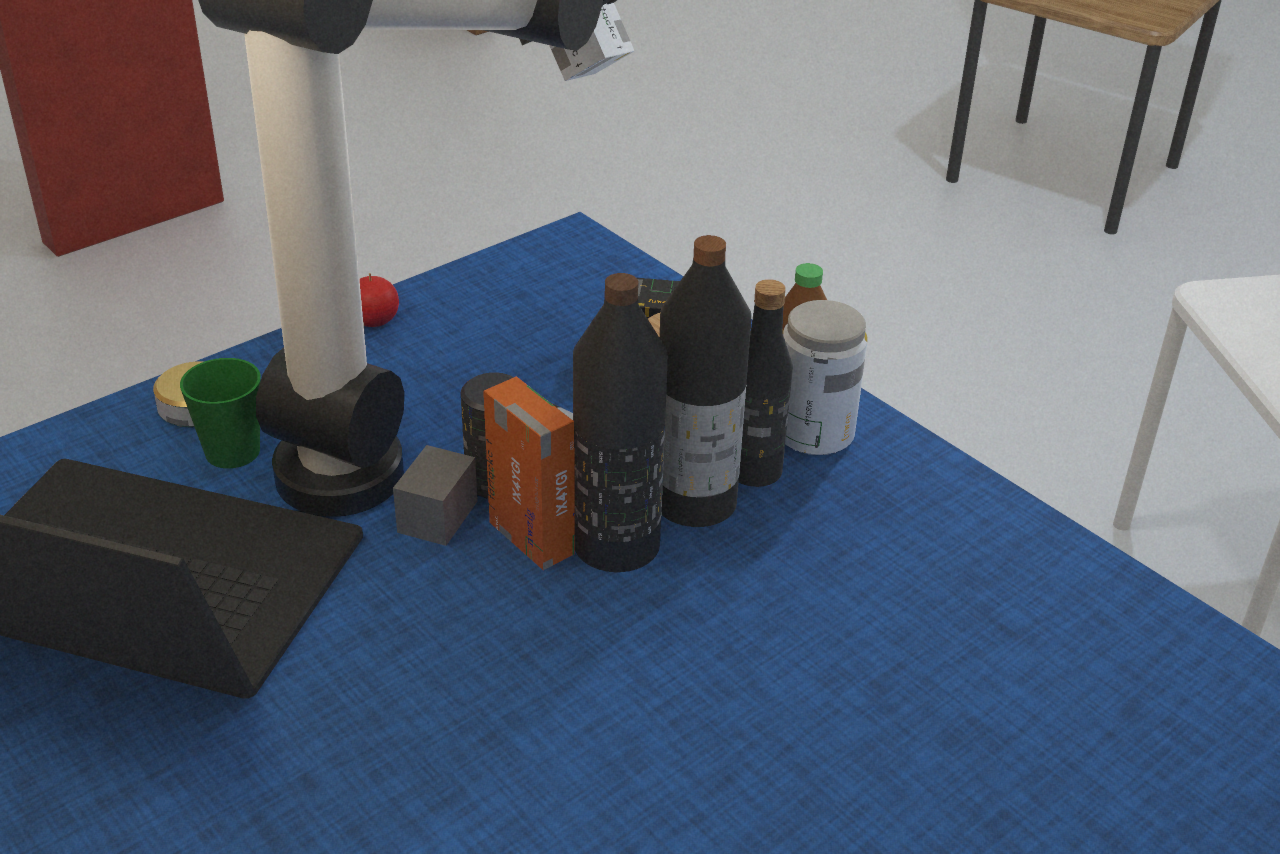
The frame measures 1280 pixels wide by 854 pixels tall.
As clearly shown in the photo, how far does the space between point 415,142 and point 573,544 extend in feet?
7.409

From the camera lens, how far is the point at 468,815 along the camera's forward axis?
4.230ft

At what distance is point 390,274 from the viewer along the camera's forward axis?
3143 mm

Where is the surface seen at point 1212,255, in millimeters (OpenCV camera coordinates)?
(1217, -365, 3279)

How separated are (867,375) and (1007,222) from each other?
0.700 meters

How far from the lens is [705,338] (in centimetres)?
144.7

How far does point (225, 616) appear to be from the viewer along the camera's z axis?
4.760 ft

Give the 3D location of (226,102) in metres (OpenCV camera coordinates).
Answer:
(-1.006, -0.790, 3.753)

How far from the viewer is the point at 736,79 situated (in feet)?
12.878

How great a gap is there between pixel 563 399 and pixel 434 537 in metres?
0.276

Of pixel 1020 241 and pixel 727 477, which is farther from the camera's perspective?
pixel 1020 241

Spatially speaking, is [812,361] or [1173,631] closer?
[1173,631]

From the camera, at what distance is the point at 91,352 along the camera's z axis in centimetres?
289.9

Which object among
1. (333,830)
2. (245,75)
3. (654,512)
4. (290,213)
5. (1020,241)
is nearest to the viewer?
(333,830)

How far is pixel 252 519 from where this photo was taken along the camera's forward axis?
156.4cm

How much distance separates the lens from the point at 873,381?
9.457ft

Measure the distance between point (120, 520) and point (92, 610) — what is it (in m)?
0.244

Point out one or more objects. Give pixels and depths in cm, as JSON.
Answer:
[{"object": "box", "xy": [530, 471], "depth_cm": 147.0}, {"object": "bottle", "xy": [766, 389], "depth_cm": 156.5}]
